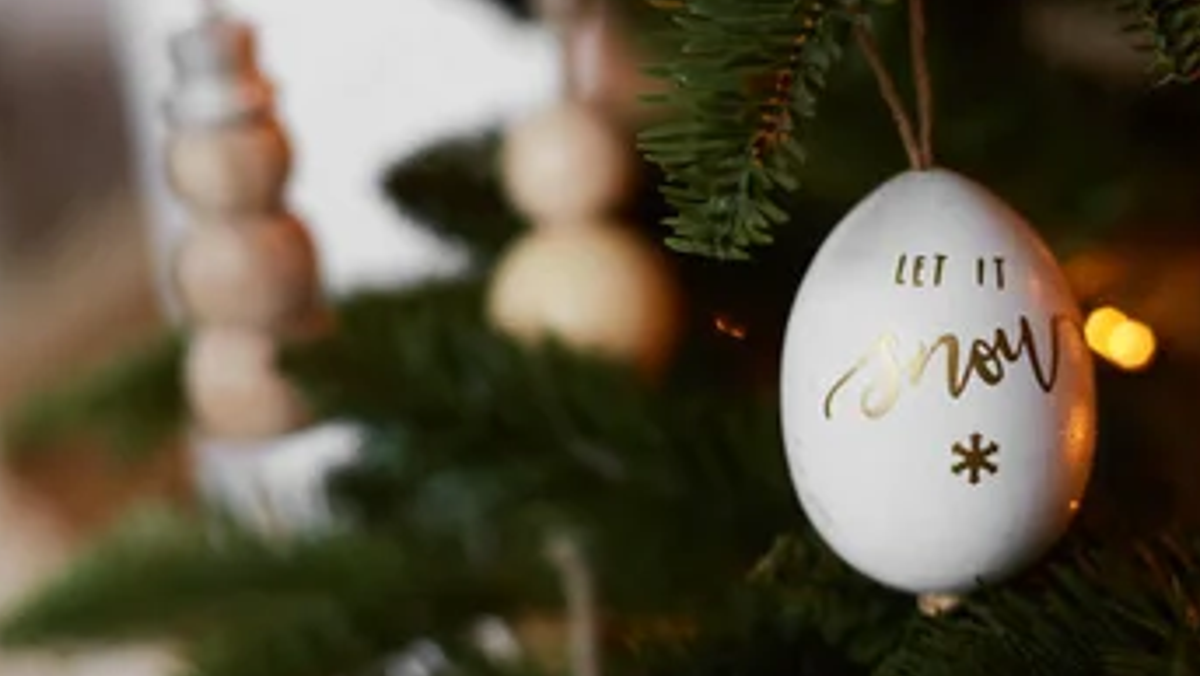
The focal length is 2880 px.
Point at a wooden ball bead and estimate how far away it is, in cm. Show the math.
Position in the image: (589, 292)
Opposite edges: (498, 271), (683, 313)
Apparent span = √((683 − 498)² + (313 − 271)²) = 190 px
Actual span ≈ 3.4 cm
Depth = focal length × actual span / apparent span = 2880 × 3.4 / 190 = 51.5 cm
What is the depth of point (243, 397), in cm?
52.0
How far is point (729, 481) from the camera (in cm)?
50.9
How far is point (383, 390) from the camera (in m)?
0.523
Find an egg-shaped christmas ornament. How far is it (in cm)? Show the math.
Position in the image: (935, 387)
Opposite edges: (928, 169), (946, 593)
Apparent span = √((946 − 928)² + (593 − 169)²) = 424 px
Actual span ≈ 6.1 cm
Depth = focal length × actual span / apparent span = 2880 × 6.1 / 424 = 41.4 cm
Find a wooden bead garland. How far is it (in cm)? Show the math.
Position in the image: (236, 236)
Opposite edges: (218, 19), (253, 436)
Apparent span = √((253 − 218)² + (436 − 19)²) = 418 px
Actual span ≈ 7.4 cm
Depth = focal length × actual span / apparent span = 2880 × 7.4 / 418 = 51.0 cm
